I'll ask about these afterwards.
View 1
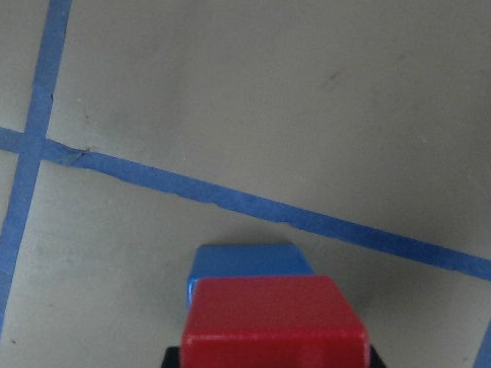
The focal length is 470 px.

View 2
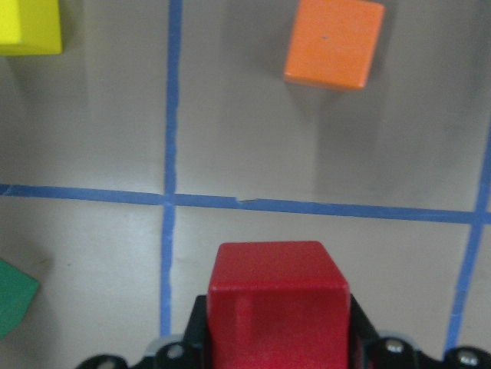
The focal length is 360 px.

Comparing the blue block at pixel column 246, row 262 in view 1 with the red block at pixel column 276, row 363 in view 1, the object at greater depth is the blue block.
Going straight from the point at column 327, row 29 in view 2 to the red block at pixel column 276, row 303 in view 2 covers 16.5 cm.
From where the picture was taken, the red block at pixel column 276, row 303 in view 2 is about 12.0 cm away.
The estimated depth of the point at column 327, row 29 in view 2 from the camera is 21.2 cm.
